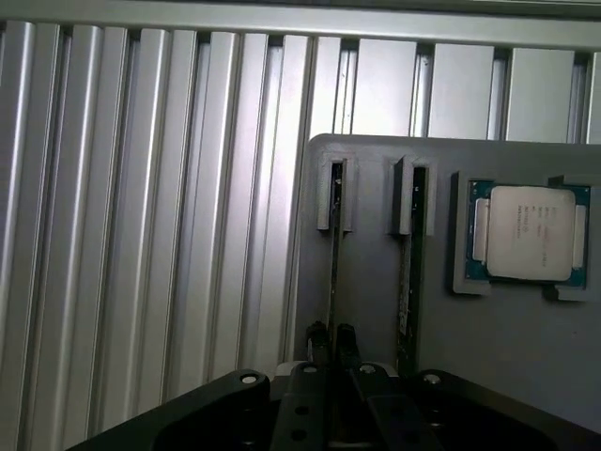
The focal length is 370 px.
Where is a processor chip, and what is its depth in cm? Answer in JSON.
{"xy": [528, 233], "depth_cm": 16.9}
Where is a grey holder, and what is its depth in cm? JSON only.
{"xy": [371, 301], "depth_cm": 18.7}
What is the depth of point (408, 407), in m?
0.08
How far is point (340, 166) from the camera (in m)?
0.17
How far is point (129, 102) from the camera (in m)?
0.21
